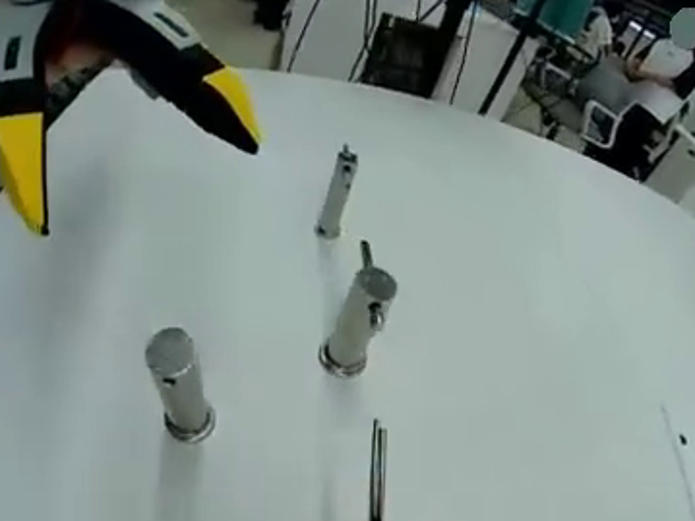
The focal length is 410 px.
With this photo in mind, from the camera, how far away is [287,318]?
233mm

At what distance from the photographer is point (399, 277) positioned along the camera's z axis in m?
0.278

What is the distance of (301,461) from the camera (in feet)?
0.580

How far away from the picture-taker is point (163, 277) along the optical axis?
23.2cm

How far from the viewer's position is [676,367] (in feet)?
1.014

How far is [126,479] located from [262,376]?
0.088 m

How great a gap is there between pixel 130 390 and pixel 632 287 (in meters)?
0.467

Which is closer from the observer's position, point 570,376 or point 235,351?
point 235,351

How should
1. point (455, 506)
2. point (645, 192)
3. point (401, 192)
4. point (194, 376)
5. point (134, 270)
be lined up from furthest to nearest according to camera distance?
1. point (645, 192)
2. point (401, 192)
3. point (134, 270)
4. point (455, 506)
5. point (194, 376)

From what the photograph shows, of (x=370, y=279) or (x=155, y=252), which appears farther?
(x=155, y=252)

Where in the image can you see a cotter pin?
(376, 463)

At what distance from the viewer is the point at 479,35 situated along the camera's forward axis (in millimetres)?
1711

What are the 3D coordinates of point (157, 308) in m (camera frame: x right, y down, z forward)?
(-0.108, 0.024, 0.216)

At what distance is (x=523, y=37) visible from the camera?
58.44 inches

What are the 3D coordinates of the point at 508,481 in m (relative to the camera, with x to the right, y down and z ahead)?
(0.091, 0.120, 0.192)

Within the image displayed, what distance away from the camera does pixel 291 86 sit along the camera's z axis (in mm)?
462

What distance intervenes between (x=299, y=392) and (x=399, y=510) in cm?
8.0

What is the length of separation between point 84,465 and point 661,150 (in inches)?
149.74
